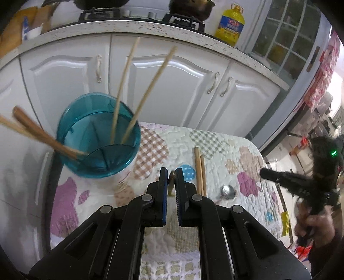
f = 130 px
The camera depth at the quilted cloth at (215, 142) is thirty-seven centimetres.
From the look of it, the spot at (136, 172) is twenty-six centimetres from the camera.
The straight-line distance between the gold fork at (171, 183) and the quilted cloth at (215, 142) is twenty-nine centimetres.
The camera depth at the teal-lined floral utensil holder at (97, 138) is twenty centimetres.
The teal-lined floral utensil holder at (97, 138) and the spot at (136, 172) are eleven centimetres apart.
